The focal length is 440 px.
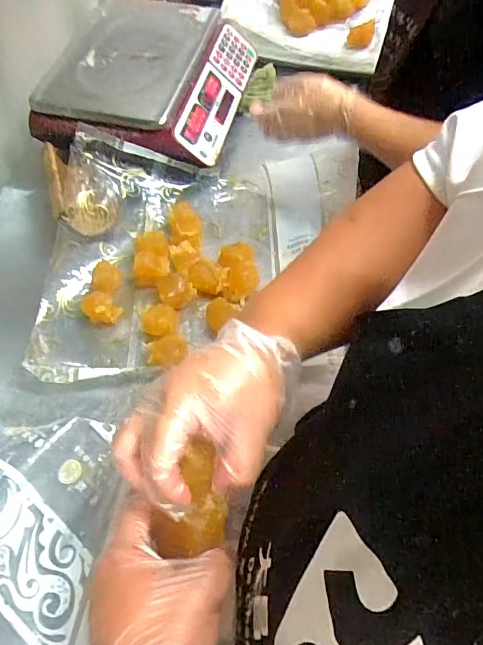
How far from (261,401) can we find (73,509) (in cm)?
33.2

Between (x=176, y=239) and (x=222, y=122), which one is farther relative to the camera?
(x=222, y=122)

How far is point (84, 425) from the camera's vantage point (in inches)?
21.70

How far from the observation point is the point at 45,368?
0.55 meters

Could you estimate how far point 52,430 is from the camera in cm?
54.7

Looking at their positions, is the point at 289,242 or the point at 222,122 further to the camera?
the point at 222,122

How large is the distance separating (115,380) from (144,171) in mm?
348

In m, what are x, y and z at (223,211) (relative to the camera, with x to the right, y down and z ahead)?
(-0.030, -0.183, 0.731)

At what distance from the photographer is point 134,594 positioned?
0.27 meters

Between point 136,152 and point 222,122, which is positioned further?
point 222,122

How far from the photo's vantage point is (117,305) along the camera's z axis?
0.62 metres

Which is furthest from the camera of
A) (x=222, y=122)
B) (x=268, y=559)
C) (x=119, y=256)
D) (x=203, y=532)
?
(x=222, y=122)

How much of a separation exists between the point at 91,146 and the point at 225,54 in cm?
36.1

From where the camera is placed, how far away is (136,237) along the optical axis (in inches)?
28.00

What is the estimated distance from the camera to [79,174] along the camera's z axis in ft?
2.18

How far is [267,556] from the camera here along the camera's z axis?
265mm

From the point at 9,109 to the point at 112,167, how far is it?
1.018 ft

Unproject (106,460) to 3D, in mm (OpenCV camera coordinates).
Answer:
(-161, 165, 526)

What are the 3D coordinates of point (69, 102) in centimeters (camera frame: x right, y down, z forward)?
(-28.3, -36.1, 72.4)

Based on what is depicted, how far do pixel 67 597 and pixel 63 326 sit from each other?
332 mm

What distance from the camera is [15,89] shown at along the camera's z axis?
821 millimetres

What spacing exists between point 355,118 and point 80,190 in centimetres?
40.5

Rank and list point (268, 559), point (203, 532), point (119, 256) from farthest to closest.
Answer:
point (119, 256), point (203, 532), point (268, 559)
